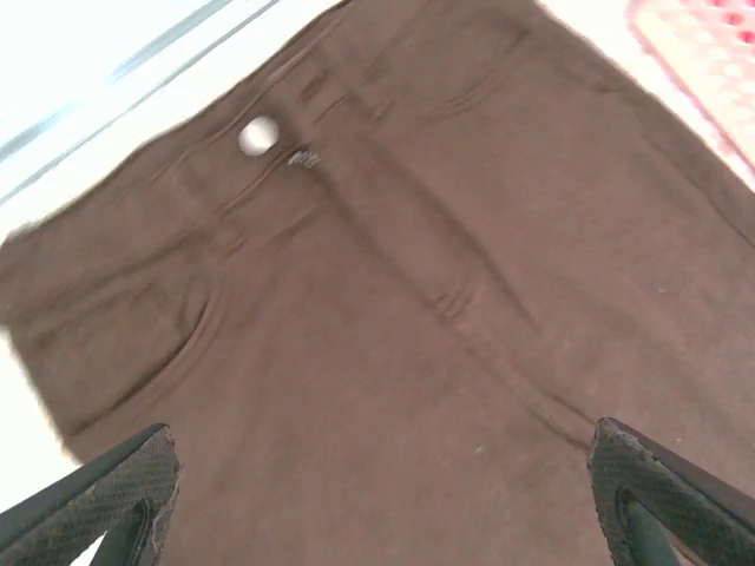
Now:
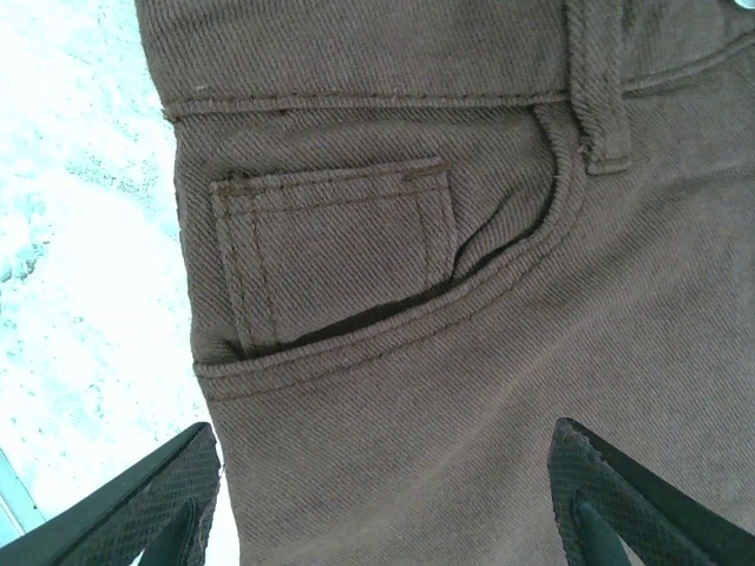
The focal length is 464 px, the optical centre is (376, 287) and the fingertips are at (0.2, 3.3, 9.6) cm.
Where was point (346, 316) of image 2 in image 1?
[134, 381]
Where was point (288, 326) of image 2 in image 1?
[105, 397]
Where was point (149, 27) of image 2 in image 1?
out of view
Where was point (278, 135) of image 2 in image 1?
[58, 309]
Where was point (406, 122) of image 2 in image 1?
[123, 275]
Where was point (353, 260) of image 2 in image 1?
[122, 349]
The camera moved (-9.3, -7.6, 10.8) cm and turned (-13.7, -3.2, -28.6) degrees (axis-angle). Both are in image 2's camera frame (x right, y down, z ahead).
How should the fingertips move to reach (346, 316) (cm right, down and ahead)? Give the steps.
Match in image 1: (134, 381)
Lens distortion: small
Without the rotation = (134, 381) rotated by (13.7, 3.2, 28.6) degrees = (175, 154)
Disparity in x = 175 - 346 = -171 px
Pixels from centre = 175 - 376 = -201 px
Depth = (focal length × move right - pixels from centre × move ahead) / disparity = (464 × (-9.3) - (-201) × 10.8) / (-171) = (-4315.2 - (-2170.8)) / (-171) = -2144.4 / (-171) = 12.5 cm
Right of the camera = (x - centre x) × depth / focal length = (346 - 376) × 12.5 / 464 = -0.8 cm
Down from the camera = (y - centre y) × depth / focal length = (316 - 287) × 12.5 / 464 = 0.8 cm
From the fingertips = (right, down, depth) - fingertips = (-0.8, 0.8, 12.5) - (0.2, 3.3, 9.6) = (-1.0, -2.5, 2.9) cm
Between the fingers? no
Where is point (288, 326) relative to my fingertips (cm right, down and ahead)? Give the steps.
Match in image 1: (105, 397)
Lens distortion: small
Without the rotation = (105, 397) rotated by (13.7, 3.2, 28.6) degrees = (144, 155)
Disparity in y = 155 - 326 = -171 px
Pixels from centre = 155 - 287 = -132 px
Depth = (focal length × move down - pixels from centre × move ahead) / disparity = (464 × (-7.6) - (-132) × 10.8) / (-171) = (-3526.4 - (-1425.6)) / (-171) = -2100.8 / (-171) = 12.3 cm
Right of the camera = (x - centre x) × depth / focal length = (288 - 376) × 12.3 / 464 = -2.3 cm
Down from the camera = (y - centre y) × depth / focal length = (326 - 287) × 12.3 / 464 = 1.0 cm
From the fingertips = (right, down, depth) - fingertips = (-2.3, 1.0, 12.3) - (0.2, 3.3, 9.6) = (-2.5, -2.3, 2.7) cm
Between the fingers? no
